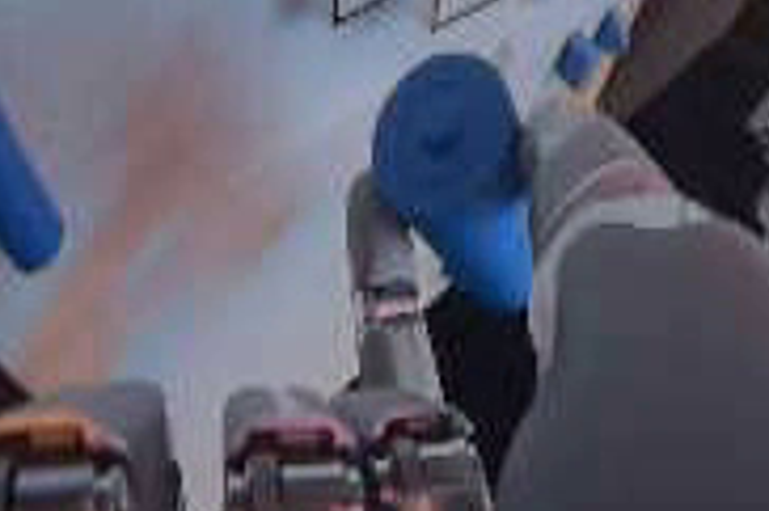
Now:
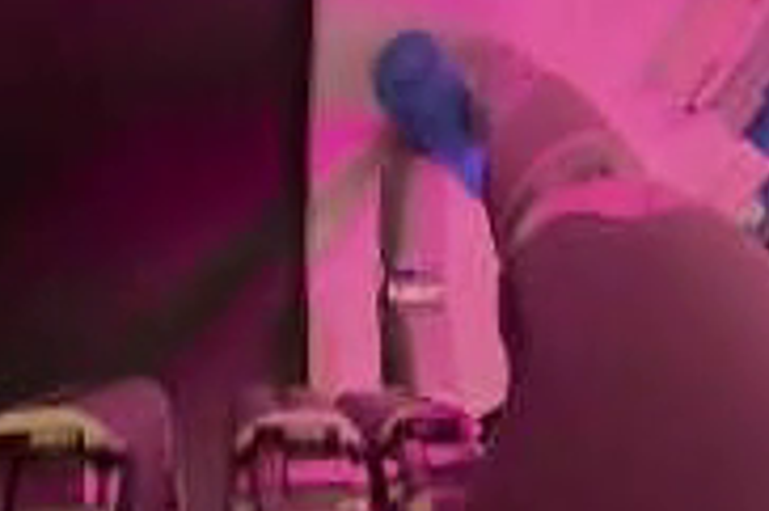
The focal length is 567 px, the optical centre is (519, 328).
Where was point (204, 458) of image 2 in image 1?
out of view
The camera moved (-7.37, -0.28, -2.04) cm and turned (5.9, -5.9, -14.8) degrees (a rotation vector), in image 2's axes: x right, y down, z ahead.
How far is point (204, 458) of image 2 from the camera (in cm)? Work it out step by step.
In image 1: out of view, so can't triangulate
Depth by eye ≈ 20.9 cm
